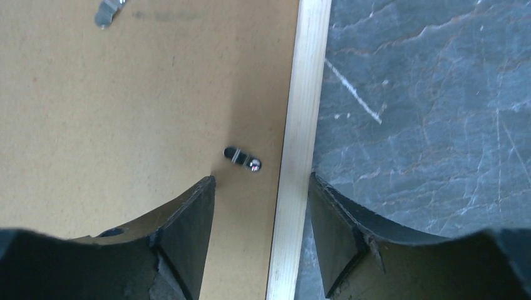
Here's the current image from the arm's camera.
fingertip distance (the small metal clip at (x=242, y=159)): 17 mm
